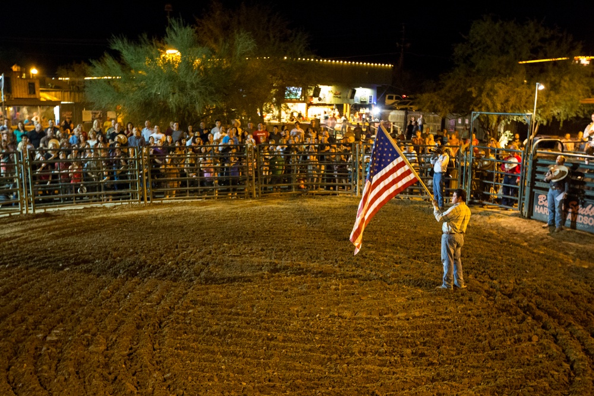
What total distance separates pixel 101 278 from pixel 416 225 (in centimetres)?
688

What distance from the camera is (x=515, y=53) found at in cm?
3572

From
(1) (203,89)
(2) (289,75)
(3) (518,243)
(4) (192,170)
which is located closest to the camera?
(3) (518,243)

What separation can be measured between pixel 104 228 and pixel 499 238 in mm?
8148

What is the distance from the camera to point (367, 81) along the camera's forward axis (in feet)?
170

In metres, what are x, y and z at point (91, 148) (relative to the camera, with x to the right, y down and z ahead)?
(-5.17, -1.25, 14.80)

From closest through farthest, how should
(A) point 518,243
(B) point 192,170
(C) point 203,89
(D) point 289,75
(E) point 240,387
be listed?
(E) point 240,387 → (A) point 518,243 → (B) point 192,170 → (C) point 203,89 → (D) point 289,75

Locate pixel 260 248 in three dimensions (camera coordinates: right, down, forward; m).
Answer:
(-0.66, 0.91, 10.64)

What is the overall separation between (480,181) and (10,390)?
12.7 m

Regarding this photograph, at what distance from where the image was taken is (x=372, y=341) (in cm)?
646

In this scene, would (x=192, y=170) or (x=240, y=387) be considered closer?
(x=240, y=387)

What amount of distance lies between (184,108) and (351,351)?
17.2 m

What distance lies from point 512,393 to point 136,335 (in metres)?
3.96

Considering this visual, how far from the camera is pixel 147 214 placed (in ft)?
46.5

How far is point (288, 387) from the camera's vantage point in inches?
213

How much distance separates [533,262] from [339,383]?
228 inches

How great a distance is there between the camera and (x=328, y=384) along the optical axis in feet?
18.0

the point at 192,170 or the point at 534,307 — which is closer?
the point at 534,307

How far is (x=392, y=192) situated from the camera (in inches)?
307

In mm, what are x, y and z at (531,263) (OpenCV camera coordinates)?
(3965, 1103, 9938)

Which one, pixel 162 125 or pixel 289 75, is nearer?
pixel 162 125

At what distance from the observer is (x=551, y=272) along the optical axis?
9.44m

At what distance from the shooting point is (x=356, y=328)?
684 cm
